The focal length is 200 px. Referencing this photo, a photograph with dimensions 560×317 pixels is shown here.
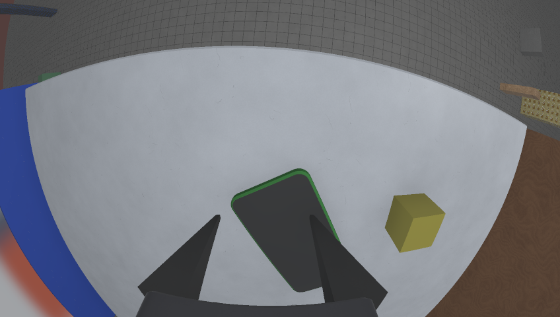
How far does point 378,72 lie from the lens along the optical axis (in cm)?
13.6

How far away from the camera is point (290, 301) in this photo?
8.98 inches

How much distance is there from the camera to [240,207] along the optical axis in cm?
16.8

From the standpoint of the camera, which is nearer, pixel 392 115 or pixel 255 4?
pixel 392 115

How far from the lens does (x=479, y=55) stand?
0.79m

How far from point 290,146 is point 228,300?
23.7 cm

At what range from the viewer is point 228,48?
0.439 ft

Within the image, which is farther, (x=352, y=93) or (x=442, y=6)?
(x=442, y=6)

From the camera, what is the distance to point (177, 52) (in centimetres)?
13.4

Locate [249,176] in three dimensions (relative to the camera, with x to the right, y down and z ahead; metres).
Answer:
(-0.025, 0.014, 0.167)

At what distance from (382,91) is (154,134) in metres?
0.19

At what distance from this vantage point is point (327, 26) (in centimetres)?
84.1

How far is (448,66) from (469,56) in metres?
0.25

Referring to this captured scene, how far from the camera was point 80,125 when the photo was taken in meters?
0.15

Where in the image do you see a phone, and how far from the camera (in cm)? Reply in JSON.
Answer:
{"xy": [285, 224], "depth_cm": 17.3}

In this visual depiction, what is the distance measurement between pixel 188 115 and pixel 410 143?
7.41 inches

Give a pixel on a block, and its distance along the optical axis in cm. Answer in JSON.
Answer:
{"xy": [413, 222], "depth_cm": 13.5}

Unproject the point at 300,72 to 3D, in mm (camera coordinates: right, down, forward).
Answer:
(15, -62, 139)

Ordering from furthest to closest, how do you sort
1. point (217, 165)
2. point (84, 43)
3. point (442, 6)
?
point (84, 43), point (442, 6), point (217, 165)
